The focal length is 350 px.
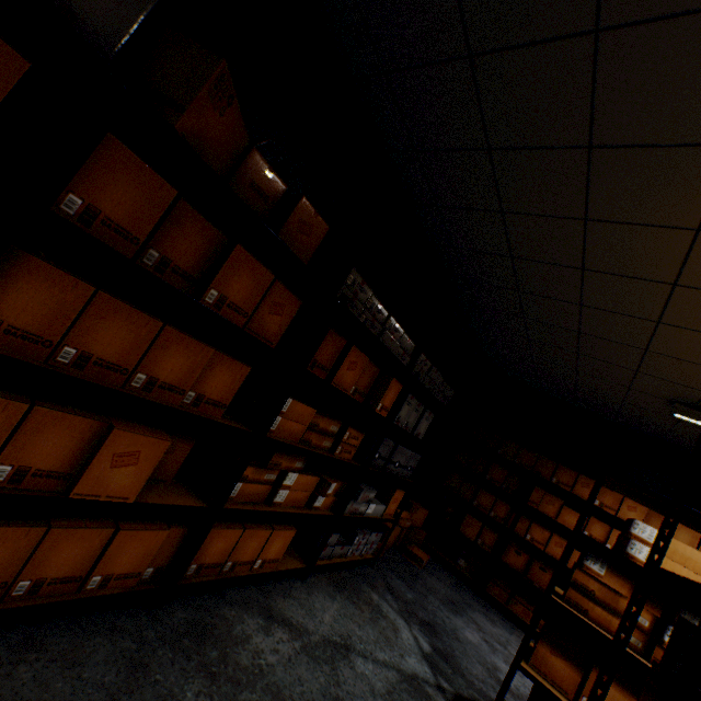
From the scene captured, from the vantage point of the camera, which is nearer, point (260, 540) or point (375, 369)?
point (260, 540)

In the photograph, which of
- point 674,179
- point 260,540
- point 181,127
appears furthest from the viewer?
point 260,540

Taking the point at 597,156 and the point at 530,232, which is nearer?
the point at 597,156

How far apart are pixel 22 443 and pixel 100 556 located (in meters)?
0.64

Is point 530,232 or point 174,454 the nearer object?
point 174,454

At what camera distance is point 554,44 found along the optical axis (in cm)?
139

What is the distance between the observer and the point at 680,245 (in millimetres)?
1890

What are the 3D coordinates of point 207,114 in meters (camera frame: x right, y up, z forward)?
(-0.48, 0.80, 1.19)

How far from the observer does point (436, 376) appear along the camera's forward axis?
3.37 metres

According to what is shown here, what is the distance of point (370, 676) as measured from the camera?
2.09 metres

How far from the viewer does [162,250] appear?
1.26 m

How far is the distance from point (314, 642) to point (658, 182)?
3.07 metres

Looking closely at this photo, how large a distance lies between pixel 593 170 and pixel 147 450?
245 centimetres

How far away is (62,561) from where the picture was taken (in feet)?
4.41

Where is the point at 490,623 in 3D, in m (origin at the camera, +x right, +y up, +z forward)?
(1.57, -3.08, 3.95)

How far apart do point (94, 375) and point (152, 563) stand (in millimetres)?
1020

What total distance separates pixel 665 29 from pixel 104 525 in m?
2.75

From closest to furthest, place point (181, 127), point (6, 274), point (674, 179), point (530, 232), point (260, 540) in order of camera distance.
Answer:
point (6, 274) → point (181, 127) → point (674, 179) → point (260, 540) → point (530, 232)

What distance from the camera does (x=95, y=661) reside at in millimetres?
1340

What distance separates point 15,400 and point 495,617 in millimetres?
5223

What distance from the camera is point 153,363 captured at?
1.36 meters

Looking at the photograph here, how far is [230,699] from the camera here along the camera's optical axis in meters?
1.49

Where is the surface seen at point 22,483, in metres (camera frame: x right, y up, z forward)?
(-1.09, -0.44, 1.17)
